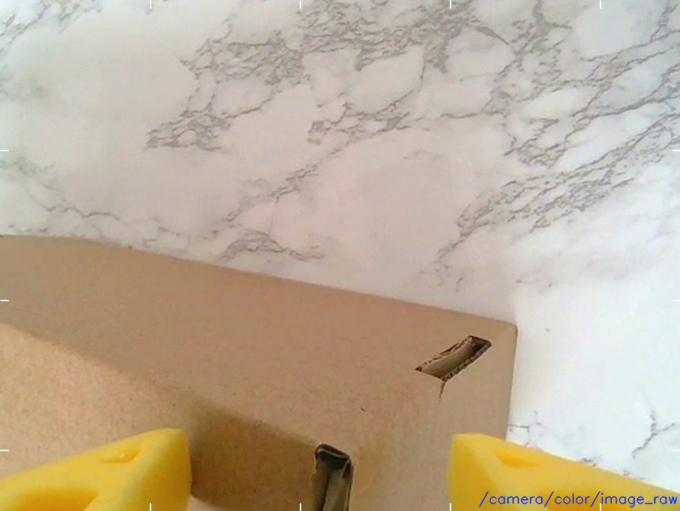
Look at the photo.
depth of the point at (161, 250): 31.1 centimetres
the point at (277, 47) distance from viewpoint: 27.3 centimetres
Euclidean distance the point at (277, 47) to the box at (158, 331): 19.0 centimetres
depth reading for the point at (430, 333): 17.3 centimetres
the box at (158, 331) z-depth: 13.4 centimetres
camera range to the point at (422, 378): 12.2 centimetres
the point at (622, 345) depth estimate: 20.2 centimetres
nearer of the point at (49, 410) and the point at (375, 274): the point at (49, 410)
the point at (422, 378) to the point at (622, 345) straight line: 11.9 centimetres
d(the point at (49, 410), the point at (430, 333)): 11.2 centimetres
